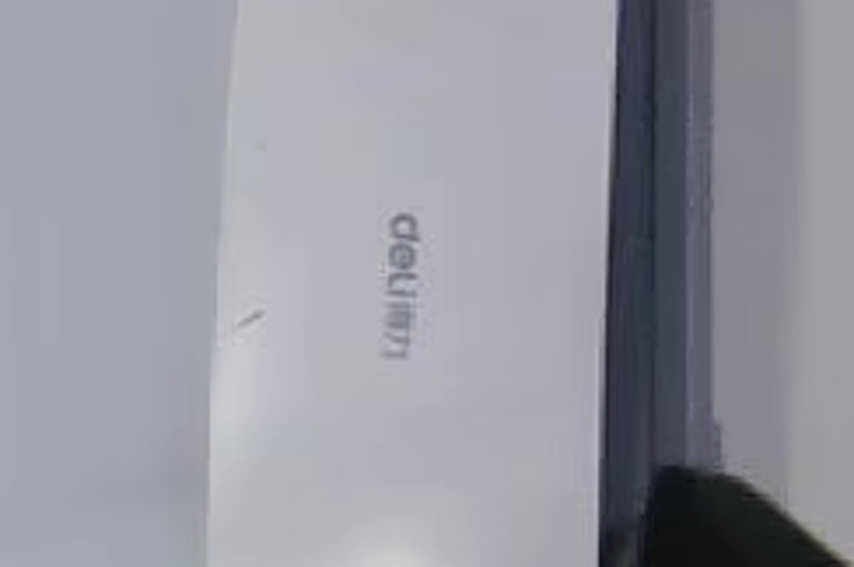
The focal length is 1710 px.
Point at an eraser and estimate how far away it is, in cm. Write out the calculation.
Location: (421, 292)
Edge pixels: (214, 289), (606, 306)
Span in pixels = √((606 - 214)² + (306 - 289)²) = 392 px
Real span ≈ 6.1 cm
Distance from the camera = focal length × real span / span in pixels = 1710 × 6.1 / 392 = 26.6 cm
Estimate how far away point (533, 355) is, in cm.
26.1
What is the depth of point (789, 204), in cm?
29.6
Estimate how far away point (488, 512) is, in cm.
26.2
